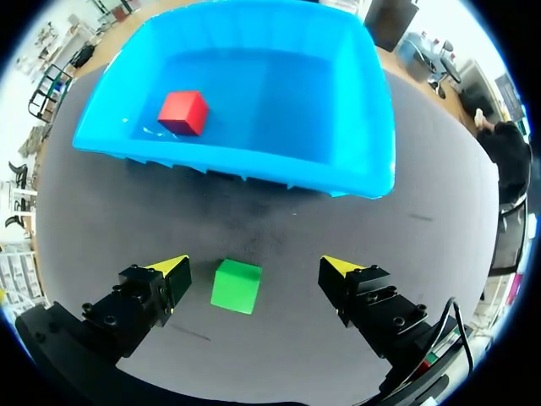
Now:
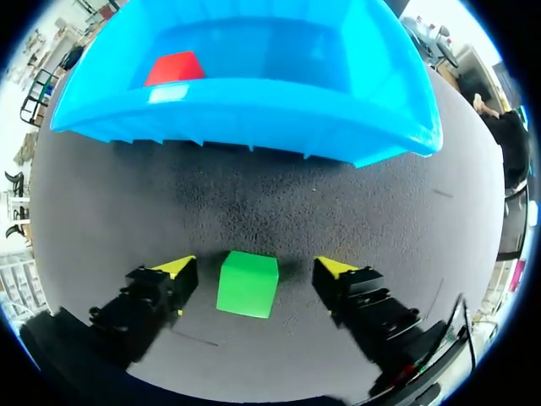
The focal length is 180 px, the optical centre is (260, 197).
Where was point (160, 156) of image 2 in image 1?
[167, 176]
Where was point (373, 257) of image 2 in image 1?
hidden
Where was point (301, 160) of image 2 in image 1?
[285, 189]
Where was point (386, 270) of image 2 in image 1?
hidden
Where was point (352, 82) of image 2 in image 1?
[339, 116]
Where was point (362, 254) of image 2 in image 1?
hidden
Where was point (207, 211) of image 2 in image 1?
[207, 226]
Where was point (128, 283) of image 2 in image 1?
on the gripper
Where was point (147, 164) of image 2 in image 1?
[156, 182]
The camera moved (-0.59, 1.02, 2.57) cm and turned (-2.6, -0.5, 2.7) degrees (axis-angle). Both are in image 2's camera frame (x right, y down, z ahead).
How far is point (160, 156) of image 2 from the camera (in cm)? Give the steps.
Same point in image 1: (167, 176)
Lens distortion: too large to triangulate
Estimated depth ≈ 11.9 cm
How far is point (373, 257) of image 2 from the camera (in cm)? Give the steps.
Same point in image 1: hidden, so can't triangulate
Estimated depth ≈ 10.8 cm
